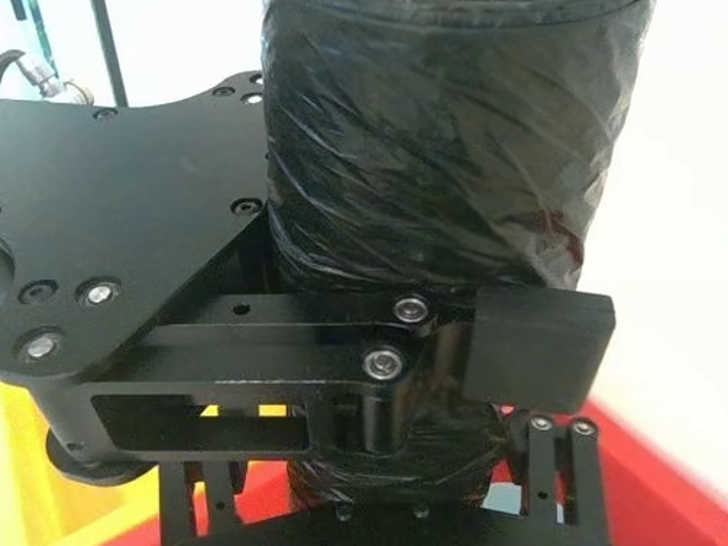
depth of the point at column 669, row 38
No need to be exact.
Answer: 0.19 meters.
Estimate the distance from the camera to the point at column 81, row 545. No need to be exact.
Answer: 0.22 meters.
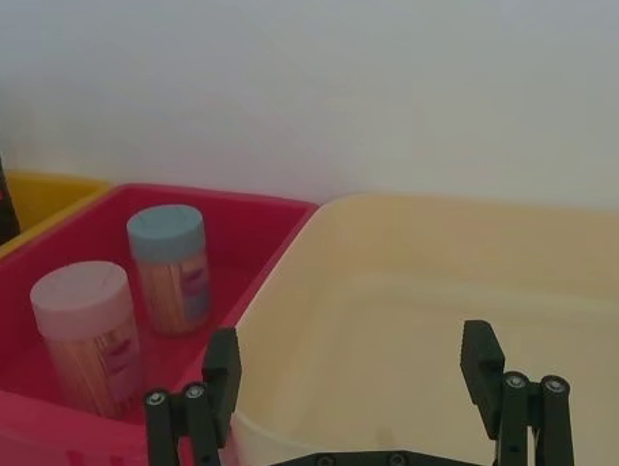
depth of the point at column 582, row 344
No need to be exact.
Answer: 0.35 meters.
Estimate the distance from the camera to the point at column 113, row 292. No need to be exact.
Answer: 0.28 meters.
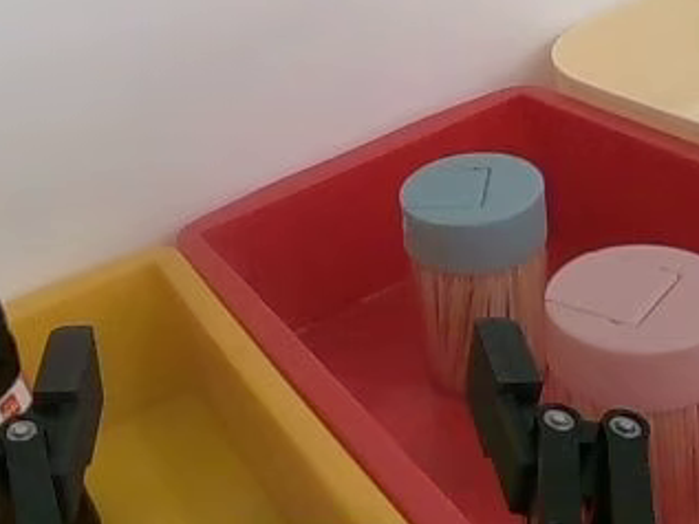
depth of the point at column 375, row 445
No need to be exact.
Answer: 0.24 meters.
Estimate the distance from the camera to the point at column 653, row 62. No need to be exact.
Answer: 0.47 meters.
